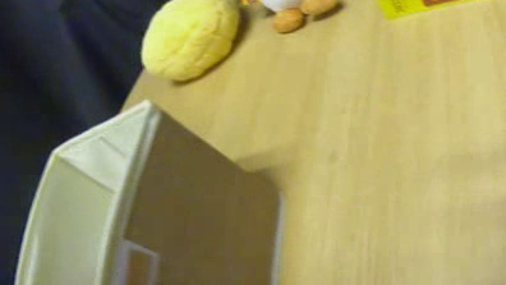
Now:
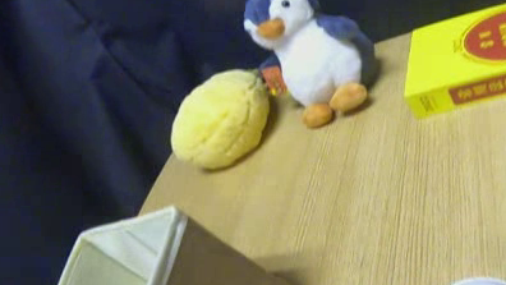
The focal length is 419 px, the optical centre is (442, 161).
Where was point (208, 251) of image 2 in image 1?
[181, 145]
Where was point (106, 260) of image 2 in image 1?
[78, 175]
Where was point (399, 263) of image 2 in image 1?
[369, 157]
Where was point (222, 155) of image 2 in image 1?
[193, 65]
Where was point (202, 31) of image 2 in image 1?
out of view
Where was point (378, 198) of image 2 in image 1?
[348, 97]
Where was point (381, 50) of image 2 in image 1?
out of view
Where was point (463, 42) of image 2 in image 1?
out of view
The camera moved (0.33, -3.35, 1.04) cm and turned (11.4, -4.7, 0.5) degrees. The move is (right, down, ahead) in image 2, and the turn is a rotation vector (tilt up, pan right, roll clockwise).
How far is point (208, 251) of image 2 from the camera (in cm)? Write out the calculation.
Same point in image 1: (181, 145)
Lens distortion: too large to triangulate
Depth ≈ 25.9 cm
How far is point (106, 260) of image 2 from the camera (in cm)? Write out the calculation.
Same point in image 1: (78, 175)
Lens distortion: too large to triangulate
Depth ≈ 30.4 cm
